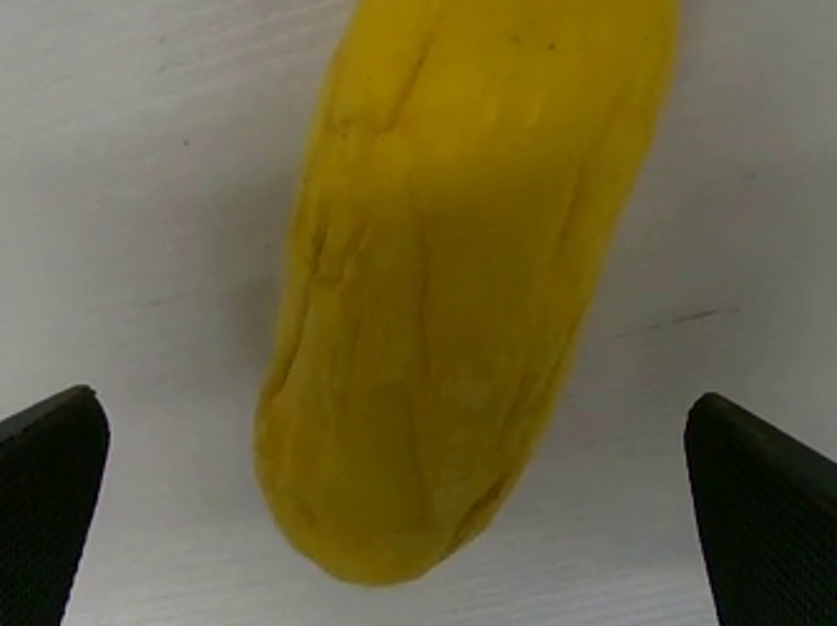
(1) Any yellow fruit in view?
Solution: yes
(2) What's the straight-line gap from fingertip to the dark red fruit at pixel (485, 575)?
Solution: dark red fruit not visible
